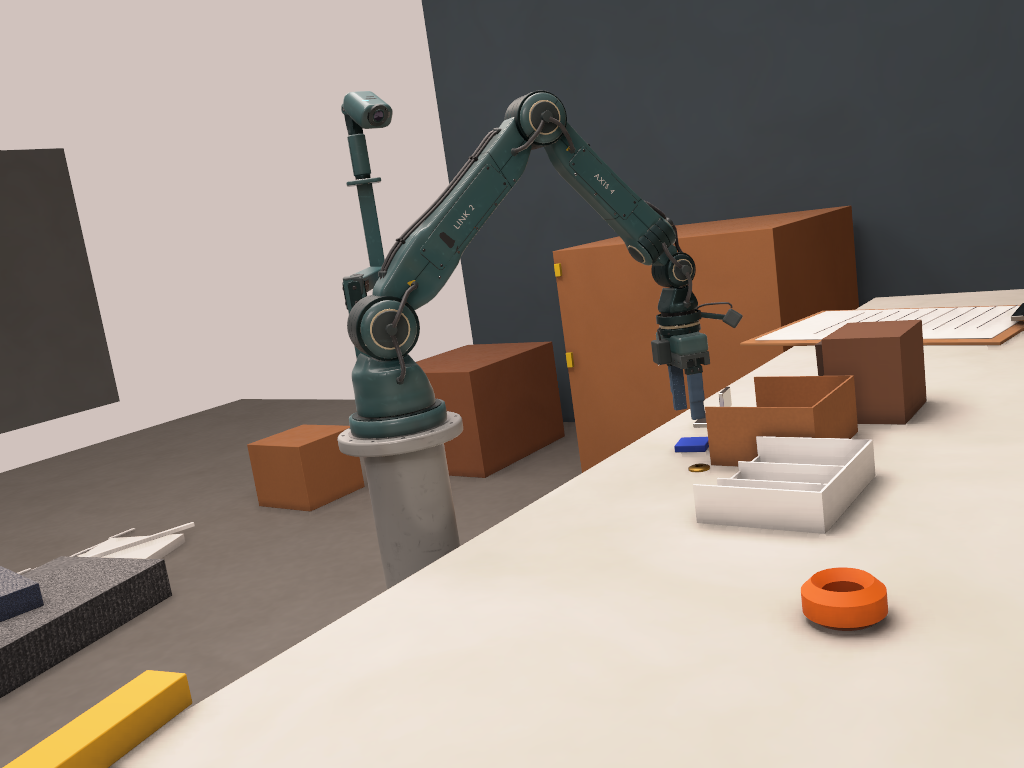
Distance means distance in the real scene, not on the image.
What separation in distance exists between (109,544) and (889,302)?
3211mm

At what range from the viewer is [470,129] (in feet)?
16.775

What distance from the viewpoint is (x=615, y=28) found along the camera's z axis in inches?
177.34

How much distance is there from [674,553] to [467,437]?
128.71 inches

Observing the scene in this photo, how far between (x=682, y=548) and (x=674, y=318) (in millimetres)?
448

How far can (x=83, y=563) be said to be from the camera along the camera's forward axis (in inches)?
136.93

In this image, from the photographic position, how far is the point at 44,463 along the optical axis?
6.119 m

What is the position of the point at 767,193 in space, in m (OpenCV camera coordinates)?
(1.154, -0.860, 4.272)

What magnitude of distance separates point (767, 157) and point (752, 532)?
3.435 meters

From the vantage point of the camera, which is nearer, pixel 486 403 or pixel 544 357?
pixel 486 403

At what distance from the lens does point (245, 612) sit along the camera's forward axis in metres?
3.165

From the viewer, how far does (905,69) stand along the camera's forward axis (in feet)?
12.578

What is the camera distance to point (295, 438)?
14.224ft

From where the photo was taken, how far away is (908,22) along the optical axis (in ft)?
12.429

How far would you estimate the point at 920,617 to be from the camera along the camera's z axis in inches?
34.12

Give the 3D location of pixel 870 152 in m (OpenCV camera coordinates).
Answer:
(1.509, -0.975, 3.983)

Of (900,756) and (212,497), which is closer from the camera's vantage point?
(900,756)

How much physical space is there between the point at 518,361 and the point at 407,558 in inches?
128.38

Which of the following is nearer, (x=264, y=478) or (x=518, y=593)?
(x=518, y=593)

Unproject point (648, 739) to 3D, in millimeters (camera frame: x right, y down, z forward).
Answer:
(106, 277, 737)

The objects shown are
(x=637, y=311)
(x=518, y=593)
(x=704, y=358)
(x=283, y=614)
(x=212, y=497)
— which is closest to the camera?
(x=518, y=593)

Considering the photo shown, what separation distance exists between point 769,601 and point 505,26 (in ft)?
14.483

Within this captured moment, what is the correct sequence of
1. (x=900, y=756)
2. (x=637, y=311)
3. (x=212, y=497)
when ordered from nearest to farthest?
1. (x=900, y=756)
2. (x=637, y=311)
3. (x=212, y=497)
